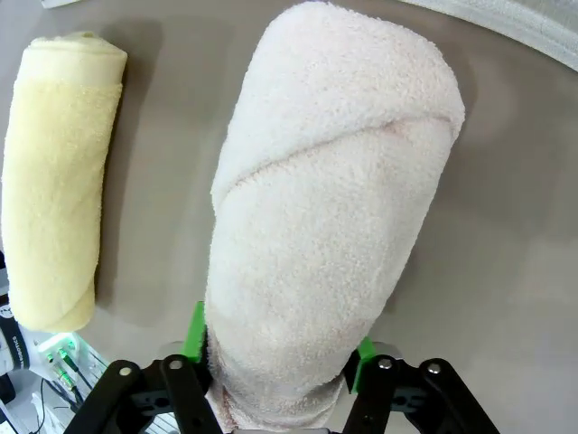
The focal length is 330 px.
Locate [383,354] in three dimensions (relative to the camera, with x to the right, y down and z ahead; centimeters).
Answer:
(3.2, 4.5, 10.4)

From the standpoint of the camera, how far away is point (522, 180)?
0.394ft

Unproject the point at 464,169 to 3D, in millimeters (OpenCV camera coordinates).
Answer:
(77, -24, 130)

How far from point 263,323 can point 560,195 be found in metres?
0.14

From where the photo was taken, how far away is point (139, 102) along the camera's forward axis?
0.19m

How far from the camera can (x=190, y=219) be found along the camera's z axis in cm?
19.1

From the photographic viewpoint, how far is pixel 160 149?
0.19 metres

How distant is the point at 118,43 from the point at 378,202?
21.5 centimetres

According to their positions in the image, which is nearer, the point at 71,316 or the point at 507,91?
the point at 507,91

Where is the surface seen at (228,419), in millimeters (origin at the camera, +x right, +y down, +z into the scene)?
(-25, 80, 116)

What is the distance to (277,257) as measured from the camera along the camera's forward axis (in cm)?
9.3

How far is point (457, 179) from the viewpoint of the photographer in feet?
0.43

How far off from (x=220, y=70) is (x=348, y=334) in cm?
14.5

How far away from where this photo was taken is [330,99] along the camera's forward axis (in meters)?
0.08

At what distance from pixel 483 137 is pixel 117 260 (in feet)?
0.82

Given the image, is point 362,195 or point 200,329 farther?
point 200,329

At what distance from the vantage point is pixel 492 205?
128 millimetres

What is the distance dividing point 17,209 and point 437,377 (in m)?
0.24

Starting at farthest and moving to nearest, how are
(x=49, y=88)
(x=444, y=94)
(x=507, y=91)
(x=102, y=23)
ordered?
(x=102, y=23), (x=49, y=88), (x=507, y=91), (x=444, y=94)

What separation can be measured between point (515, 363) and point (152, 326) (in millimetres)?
247

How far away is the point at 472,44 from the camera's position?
0.12m

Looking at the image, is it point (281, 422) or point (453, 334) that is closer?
point (281, 422)

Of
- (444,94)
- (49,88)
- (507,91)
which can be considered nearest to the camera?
(444,94)
